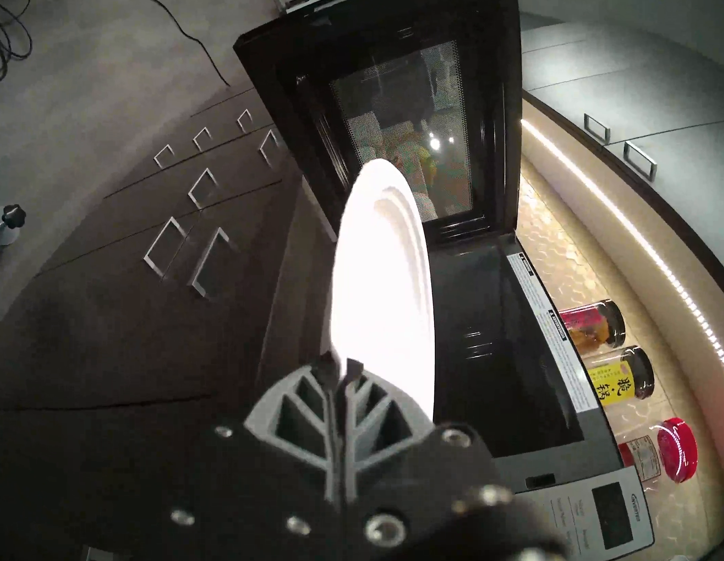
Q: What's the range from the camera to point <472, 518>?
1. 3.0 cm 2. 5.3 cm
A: 2. 5.3 cm
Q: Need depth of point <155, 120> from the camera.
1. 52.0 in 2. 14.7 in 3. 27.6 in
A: 1. 52.0 in
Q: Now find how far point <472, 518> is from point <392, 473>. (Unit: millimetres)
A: 17 mm
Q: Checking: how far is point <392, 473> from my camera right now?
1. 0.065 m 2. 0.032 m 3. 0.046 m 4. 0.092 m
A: 1. 0.065 m
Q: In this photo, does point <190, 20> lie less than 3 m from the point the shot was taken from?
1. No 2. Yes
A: 2. Yes
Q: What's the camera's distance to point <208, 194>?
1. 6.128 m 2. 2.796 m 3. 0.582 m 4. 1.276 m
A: 3. 0.582 m
